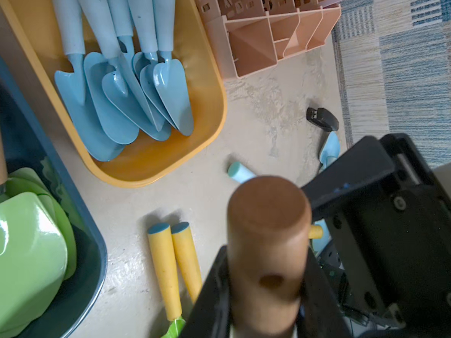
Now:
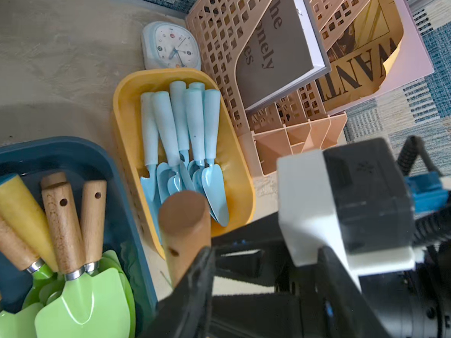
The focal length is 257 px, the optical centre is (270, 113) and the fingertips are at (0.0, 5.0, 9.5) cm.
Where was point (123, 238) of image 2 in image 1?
[40, 152]
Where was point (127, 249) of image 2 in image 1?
[50, 167]
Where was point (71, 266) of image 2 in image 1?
out of view
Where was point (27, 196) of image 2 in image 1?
out of view
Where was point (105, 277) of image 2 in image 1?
[15, 205]
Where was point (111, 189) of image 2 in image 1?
[0, 87]
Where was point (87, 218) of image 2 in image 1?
out of view
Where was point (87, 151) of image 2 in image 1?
out of view
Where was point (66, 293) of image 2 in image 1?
out of view
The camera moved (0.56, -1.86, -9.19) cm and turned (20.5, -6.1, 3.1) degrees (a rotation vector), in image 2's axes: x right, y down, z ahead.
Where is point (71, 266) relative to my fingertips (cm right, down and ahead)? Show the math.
Match in image 1: out of view, so can't triangulate
Depth by eye ≈ 24.2 cm
Right of the camera ≈ -18.7 cm
Down from the camera ≈ 13.6 cm
Offset = (right, down, depth) − fingertips = (-18.7, 13.6, 24.2) − (0.0, 5.0, 9.5) = (-18.7, 8.6, 14.7) cm
Is that point where the fingertips would close? no
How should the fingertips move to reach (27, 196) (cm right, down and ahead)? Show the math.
Match in image 1: out of view, so can't triangulate
Depth by eye ≈ 23.8 cm
Right of the camera ≈ -22.5 cm
Down from the camera ≈ 7.3 cm
Offset = (right, down, depth) − fingertips = (-22.5, 7.3, 23.8) − (0.0, 5.0, 9.5) = (-22.5, 2.3, 14.3) cm
Is that point where the fingertips would close? no
